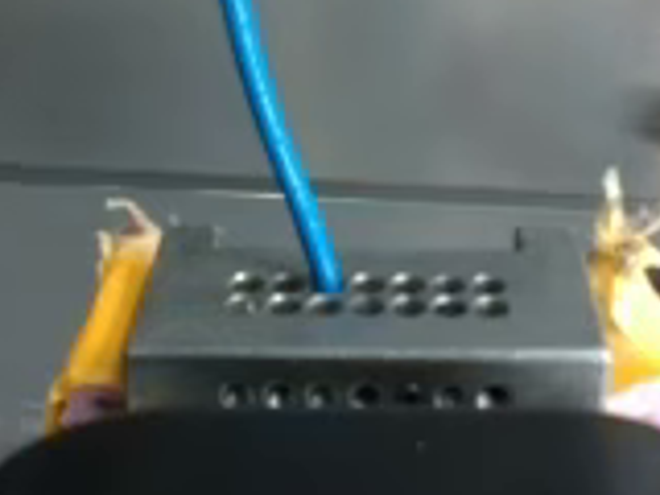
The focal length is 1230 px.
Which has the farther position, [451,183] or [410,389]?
[451,183]

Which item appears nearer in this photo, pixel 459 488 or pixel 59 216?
pixel 459 488

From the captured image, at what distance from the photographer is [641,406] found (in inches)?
4.75

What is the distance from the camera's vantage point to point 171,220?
0.251m

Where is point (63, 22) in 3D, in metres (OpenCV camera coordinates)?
(-0.052, -0.044, 0.243)

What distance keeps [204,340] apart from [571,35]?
4.99 inches

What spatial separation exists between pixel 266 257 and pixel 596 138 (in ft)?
0.368

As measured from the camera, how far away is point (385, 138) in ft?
0.763

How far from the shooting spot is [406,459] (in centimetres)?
8.6

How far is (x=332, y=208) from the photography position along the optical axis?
24.1 cm

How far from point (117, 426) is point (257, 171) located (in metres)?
0.155

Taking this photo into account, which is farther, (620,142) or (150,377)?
(620,142)

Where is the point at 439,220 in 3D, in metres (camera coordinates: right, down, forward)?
(0.021, -0.005, 0.235)

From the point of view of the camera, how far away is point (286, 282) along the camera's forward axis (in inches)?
4.80

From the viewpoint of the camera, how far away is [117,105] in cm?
24.6

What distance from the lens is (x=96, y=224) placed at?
25.5 cm

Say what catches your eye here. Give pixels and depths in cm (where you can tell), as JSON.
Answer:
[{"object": "blue cable", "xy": [241, 10]}, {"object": "connector", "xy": [373, 356], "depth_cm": 11.0}]

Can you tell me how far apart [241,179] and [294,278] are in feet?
0.406
